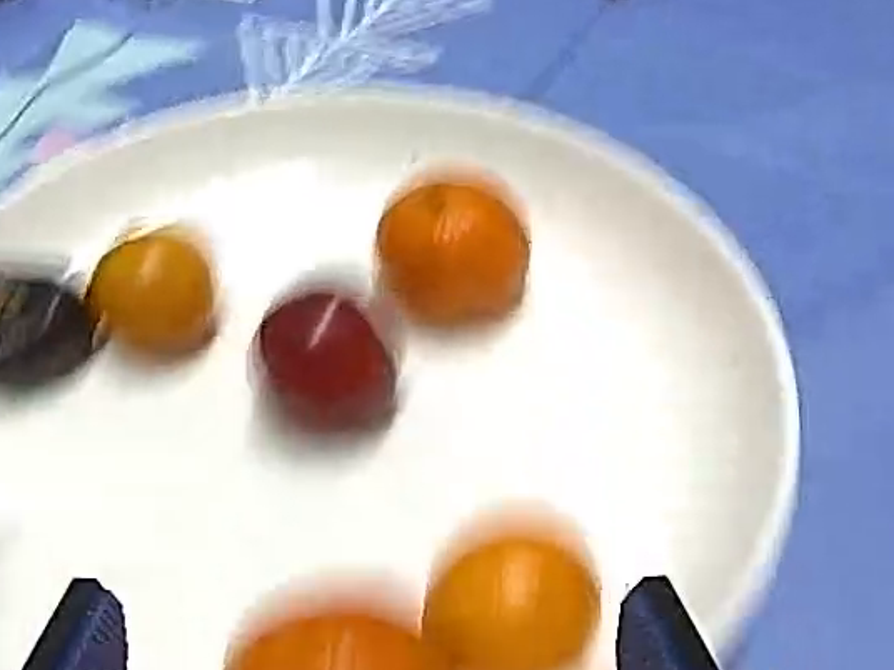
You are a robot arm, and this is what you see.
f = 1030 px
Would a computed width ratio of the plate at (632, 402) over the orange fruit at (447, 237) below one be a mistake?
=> Yes.
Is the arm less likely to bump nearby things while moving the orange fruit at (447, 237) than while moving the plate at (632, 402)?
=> Yes.
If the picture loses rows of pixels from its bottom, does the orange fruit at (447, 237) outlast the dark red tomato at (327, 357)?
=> Yes.
